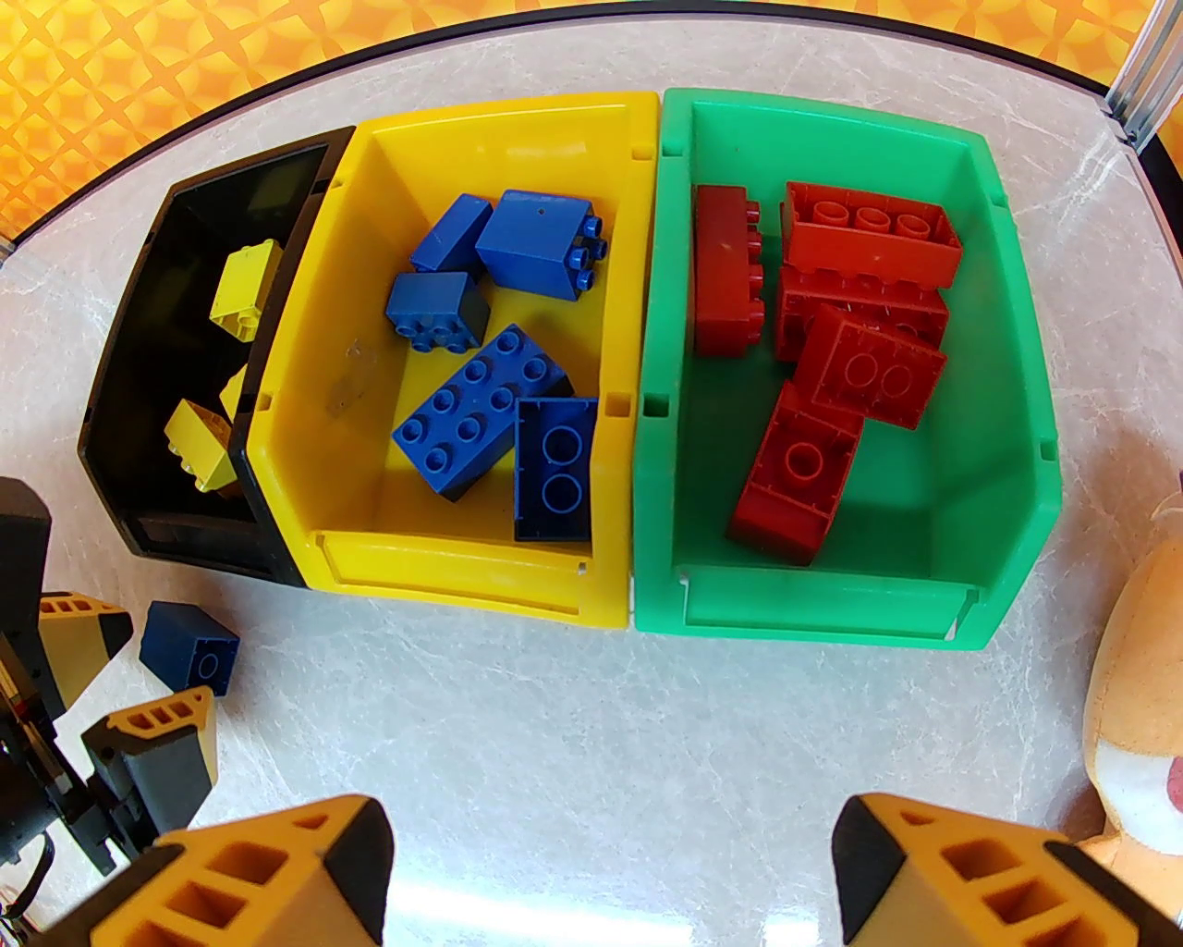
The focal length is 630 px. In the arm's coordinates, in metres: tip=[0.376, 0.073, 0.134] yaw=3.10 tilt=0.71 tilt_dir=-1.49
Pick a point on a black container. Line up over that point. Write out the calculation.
Black container: pixel (166, 353)
Spot straight below the gripper: (643, 725)
Gap right in the image ≈ -0.220 m
Gap up in the image ≈ 0.156 m
Image right, in the arm's axes = (cos(yaw), sin(yaw)) = (cos(3.10), sin(3.10)) = (-0.999, 0.042)
Image up, in the arm's axes = (-sin(yaw), cos(yaw)) = (-0.042, -0.999)
Move = gap right · image right + gap up · image up = -0.220 · (-0.999, 0.042) + 0.156 · (-0.042, -0.999) = (0.213, -0.165) m
Goal = tip + move = (0.376, 0.073) + (0.213, -0.165) = (0.589, -0.092) m
Distance to move = √(0.213² + (-0.165)²) = 0.269 m
Lined up already (within 0.02 m)? 0.269 ≥ 0.02, so no
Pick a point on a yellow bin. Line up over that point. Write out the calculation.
Yellow bin: pixel (351, 488)
Spot straight below the gripper: (643, 725)
Gap right in the image ≈ -0.106 m
Gap up in the image ≈ 0.087 m
Image right, in the arm's axes = (cos(yaw), sin(yaw)) = (cos(3.10), sin(3.10)) = (-0.999, 0.042)
Image up, in the arm's axes = (-sin(yaw), cos(yaw)) = (-0.042, -0.999)
Move = gap right · image right + gap up · image up = -0.106 · (-0.999, 0.042) + 0.087 · (-0.042, -0.999) = (0.102, -0.091) m
Goal = tip + move = (0.376, 0.073) + (0.102, -0.091) = (0.478, -0.018) m
Distance to move = √(0.102² + (-0.091)²) = 0.137 m
Lined up already (within 0.02 m)? 0.137 ≥ 0.02, so no
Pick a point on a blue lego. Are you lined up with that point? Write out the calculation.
Blue lego: pixel (462, 429)
Spot straight below the gripper: (643, 725)
Gap right in the image ≈ -0.061 m
Gap up in the image ≈ 0.107 m
Image right, in the arm's axes = (cos(yaw), sin(yaw)) = (cos(3.10), sin(3.10)) = (-0.999, 0.042)
Image up, in the arm's axes = (-sin(yaw), cos(yaw)) = (-0.042, -0.999)
Move = gap right · image right + gap up · image up = -0.061 · (-0.999, 0.042) + 0.107 · (-0.042, -0.999) = (0.056, -0.109) m
Goal = tip + move = (0.376, 0.073) + (0.056, -0.109) = (0.432, -0.036) m
Distance to move = √(0.056² + (-0.109)²) = 0.123 m
Lined up (within 0.02 m)? 0.123 ≥ 0.02, so no
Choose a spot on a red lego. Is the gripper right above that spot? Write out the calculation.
Red lego: pixel (786, 508)
Spot straight below the gripper: (643, 725)
Gap right in the image ≈ 0.050 m
Gap up in the image ≈ 0.072 m
Image right, in the arm's axes = (cos(yaw), sin(yaw)) = (cos(3.10), sin(3.10)) = (-0.999, 0.042)
Image up, in the arm's axes = (-sin(yaw), cos(yaw)) = (-0.042, -0.999)
Move = gap right · image right + gap up · image up = 0.050 · (-0.999, 0.042) + 0.072 · (-0.042, -0.999) = (-0.053, -0.070) m
Goal = tip + move = (0.376, 0.073) + (-0.053, -0.070) = (0.323, 0.003) m
Distance to move = √((-0.053)² + (-0.070)²) = 0.088 m
Lined up (within 0.02 m)? 0.088 ≥ 0.02, so no
